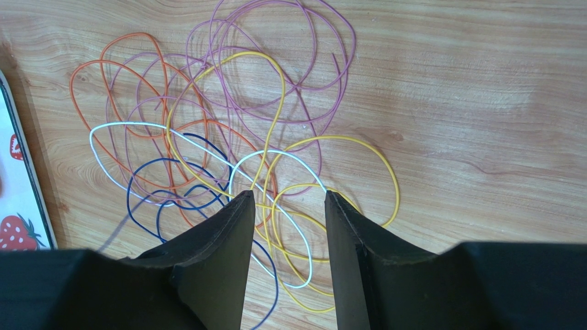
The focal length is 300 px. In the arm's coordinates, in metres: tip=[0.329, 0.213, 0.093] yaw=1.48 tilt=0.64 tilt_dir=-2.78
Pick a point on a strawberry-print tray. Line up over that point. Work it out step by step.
Strawberry-print tray: at (25, 225)
Where the gripper would land: (322, 156)
Offset right in the image ≈ -0.382 m
Offset up in the image ≈ -0.124 m
Image right, in the arm's axes = (cos(yaw), sin(yaw)) = (cos(1.48), sin(1.48)) = (0.091, 0.996)
Image up, in the arm's axes = (-sin(yaw), cos(yaw)) = (-0.996, 0.091)
Move = offset right × image right + offset up × image up = -0.382 × (0.091, 0.996) + (-0.124) × (-0.996, 0.091) = (0.089, -0.392) m
New position = tip + move = (0.329, 0.213) + (0.089, -0.392) = (0.418, -0.179) m
Length of the move = √(0.089² + (-0.392)²) = 0.402 m
Lined up already (within 0.02 m)? 0.402 ≥ 0.02, so no
